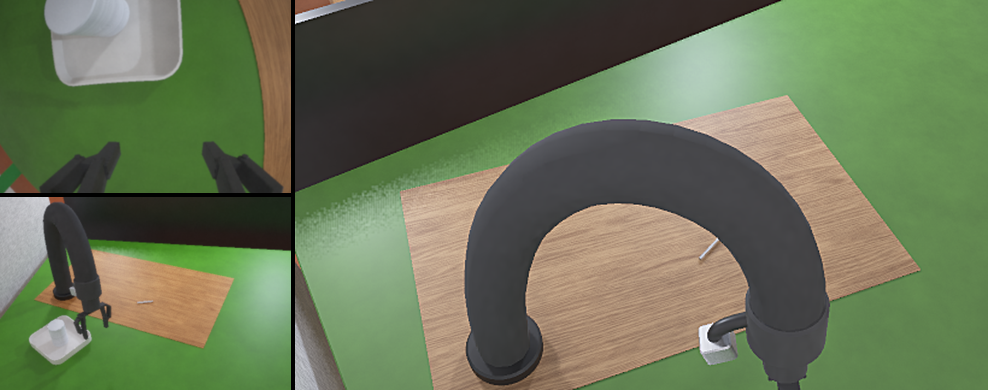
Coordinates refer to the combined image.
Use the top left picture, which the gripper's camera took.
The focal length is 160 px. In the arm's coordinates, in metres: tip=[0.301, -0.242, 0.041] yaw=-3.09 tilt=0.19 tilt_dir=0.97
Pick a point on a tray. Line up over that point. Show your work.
Tray: pixel (144, 27)
Going straight down, the gripper lands at: (168, 113)
Offset right in the picture: about -0.024 m
Offset up in the picture: about 0.097 m
Picture right, in the arm's axes = (cos(yaw), sin(yaw)) = (cos(-3.09), sin(-3.09)) = (-0.999, -0.052)
Picture up, in the arm's axes = (-sin(yaw), cos(yaw)) = (0.052, -0.999)
Move = offset right * picture right + offset up * picture up = -0.024 * (-0.999, -0.052) + 0.097 * (0.052, -0.999) = (0.029, -0.096) m
New position = tip + move = (0.301, -0.242) + (0.029, -0.096) = (0.330, -0.338) m
Length of the move = sqrt(0.029^2 + (-0.096)^2) = 0.100 m
Lined up before the move (within 0.02 m)? 0.100 >= 0.02, so no
